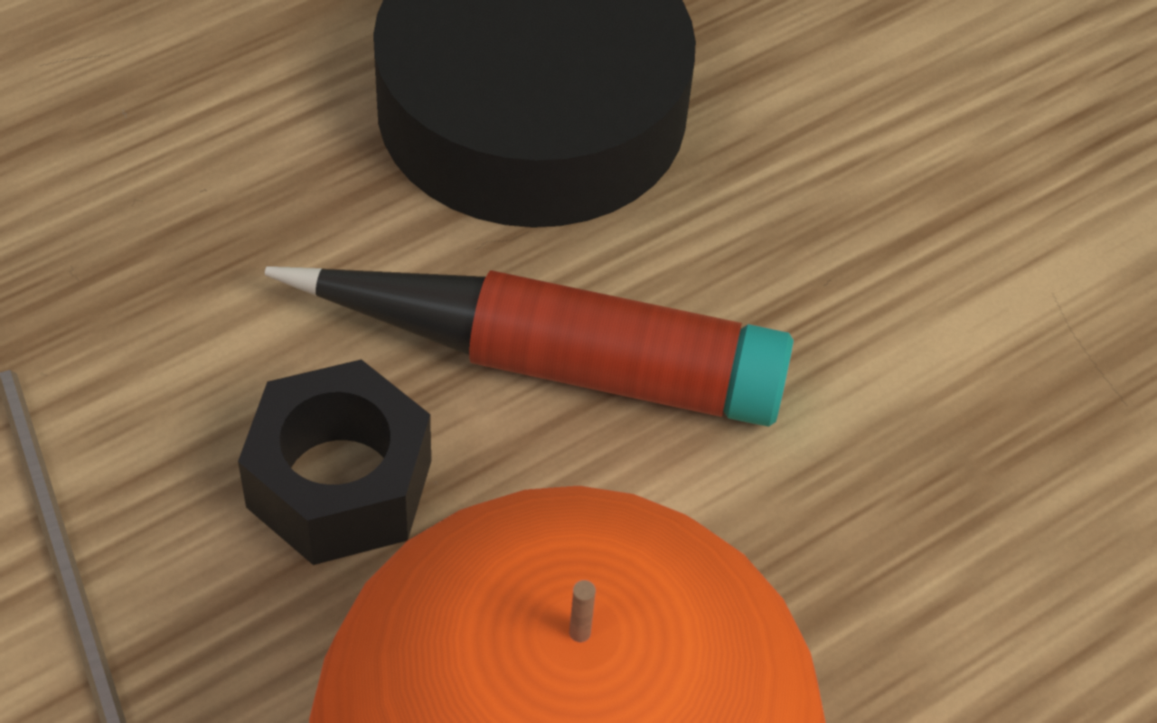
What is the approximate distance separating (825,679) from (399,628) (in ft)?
0.28

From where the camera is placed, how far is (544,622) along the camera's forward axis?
0.742ft

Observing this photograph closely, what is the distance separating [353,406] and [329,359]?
20mm

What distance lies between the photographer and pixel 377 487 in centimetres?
29.0

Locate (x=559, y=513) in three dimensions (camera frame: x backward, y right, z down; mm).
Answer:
(-240, -2, 19)

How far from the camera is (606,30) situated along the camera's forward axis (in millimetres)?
340

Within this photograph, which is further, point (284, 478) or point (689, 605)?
point (284, 478)

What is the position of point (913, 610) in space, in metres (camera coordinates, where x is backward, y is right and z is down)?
(-0.298, 0.051, 0.038)

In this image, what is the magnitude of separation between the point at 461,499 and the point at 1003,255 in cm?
10.5

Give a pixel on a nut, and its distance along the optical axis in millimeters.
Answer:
(323, 419), 305 millimeters

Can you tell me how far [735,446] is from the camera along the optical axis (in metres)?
0.31

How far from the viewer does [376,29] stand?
0.34 metres

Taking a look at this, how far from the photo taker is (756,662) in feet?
0.76

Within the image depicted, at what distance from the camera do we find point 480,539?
237 mm

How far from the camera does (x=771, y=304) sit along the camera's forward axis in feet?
1.08

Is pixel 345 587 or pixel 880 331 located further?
pixel 880 331

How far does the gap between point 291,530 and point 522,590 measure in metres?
0.07

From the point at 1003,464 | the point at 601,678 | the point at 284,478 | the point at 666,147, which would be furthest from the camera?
the point at 666,147
